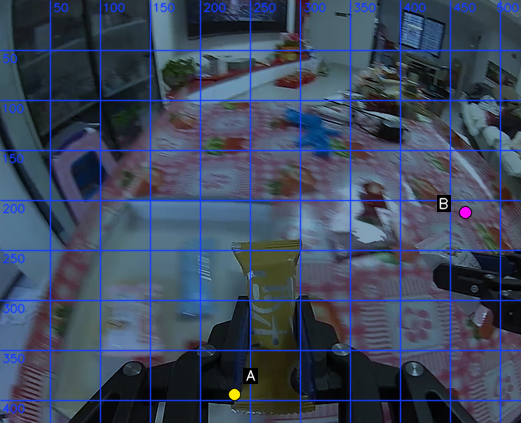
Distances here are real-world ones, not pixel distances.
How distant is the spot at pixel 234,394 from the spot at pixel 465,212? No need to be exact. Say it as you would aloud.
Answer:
Four hundred ninety millimetres.
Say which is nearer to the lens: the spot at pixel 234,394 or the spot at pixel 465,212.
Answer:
The spot at pixel 234,394.
